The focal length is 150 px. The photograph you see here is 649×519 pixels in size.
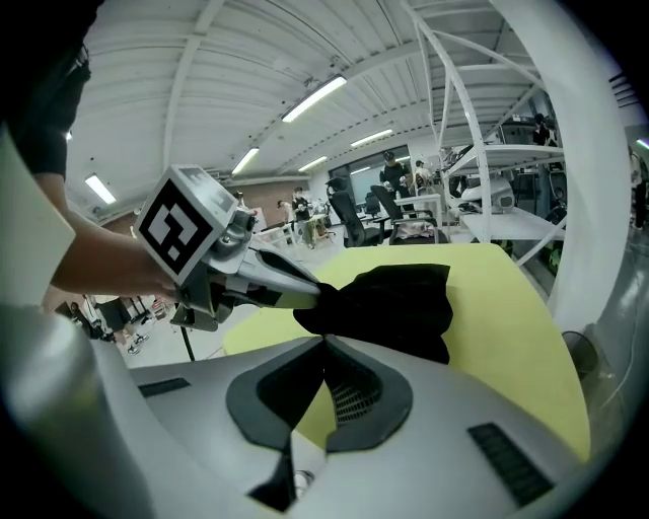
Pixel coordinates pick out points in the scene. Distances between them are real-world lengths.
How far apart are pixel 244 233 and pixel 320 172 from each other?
6.188 metres

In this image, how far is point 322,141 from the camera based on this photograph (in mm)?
3835

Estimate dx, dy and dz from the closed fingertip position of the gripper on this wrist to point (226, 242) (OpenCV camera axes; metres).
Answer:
(-0.078, -0.069, 0.011)

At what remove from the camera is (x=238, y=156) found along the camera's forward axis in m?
3.149

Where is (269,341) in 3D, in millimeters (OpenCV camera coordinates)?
(-118, 167, 290)

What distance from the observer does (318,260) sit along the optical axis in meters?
2.842

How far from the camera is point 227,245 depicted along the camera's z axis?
0.118m

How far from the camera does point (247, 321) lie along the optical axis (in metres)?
0.367

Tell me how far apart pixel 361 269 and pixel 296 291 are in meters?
0.375

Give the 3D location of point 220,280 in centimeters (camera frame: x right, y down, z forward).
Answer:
(-9.3, 1.7, 12.0)

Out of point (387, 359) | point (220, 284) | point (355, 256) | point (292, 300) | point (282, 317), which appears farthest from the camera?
point (355, 256)

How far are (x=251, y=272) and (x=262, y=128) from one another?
12.283 feet

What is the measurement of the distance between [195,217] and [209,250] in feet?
0.116

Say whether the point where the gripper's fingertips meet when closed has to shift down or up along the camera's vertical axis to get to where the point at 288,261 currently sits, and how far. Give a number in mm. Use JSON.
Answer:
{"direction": "up", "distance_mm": 53}

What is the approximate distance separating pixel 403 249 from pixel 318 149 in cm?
491.6

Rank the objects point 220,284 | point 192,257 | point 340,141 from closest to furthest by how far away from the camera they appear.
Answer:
point 192,257 < point 220,284 < point 340,141

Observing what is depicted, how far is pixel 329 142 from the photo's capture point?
3.831m

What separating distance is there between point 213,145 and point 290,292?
3.895m

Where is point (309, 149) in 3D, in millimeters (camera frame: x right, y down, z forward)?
(-503, -3493, 4191)

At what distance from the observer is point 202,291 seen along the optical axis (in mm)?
109

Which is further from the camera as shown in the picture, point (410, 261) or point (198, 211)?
point (410, 261)

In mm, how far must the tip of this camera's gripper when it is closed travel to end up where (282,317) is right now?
279

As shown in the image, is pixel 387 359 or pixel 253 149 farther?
pixel 253 149

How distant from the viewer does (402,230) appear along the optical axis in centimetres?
132.2

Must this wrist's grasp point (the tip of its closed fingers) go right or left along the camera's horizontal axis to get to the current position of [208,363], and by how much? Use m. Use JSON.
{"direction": "left", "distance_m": 0.051}

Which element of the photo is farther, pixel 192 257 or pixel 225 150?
pixel 225 150

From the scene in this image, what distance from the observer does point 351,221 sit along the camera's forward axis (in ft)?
5.364
